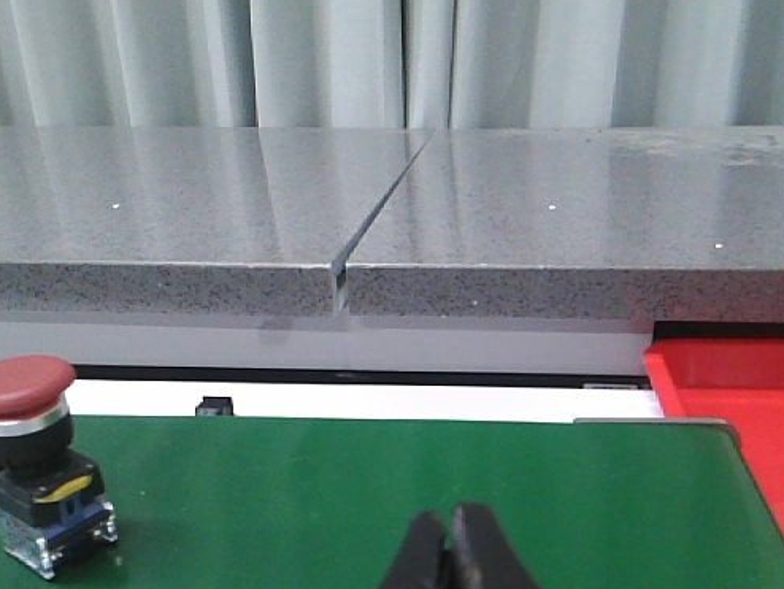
Looking from the camera, where would a wedge on the green conveyor belt at 264,526 stop it from drifting sideways into the red button at 21,386, left or right?
left
If the green conveyor belt at 264,526 is towed to the left on screen, is it being pulled toward the red button at 21,386?
yes
Cropping in from just one edge, from which edge, top or bottom, would the red button at 21,386 survive longer than the green conveyor belt at 264,526?
bottom
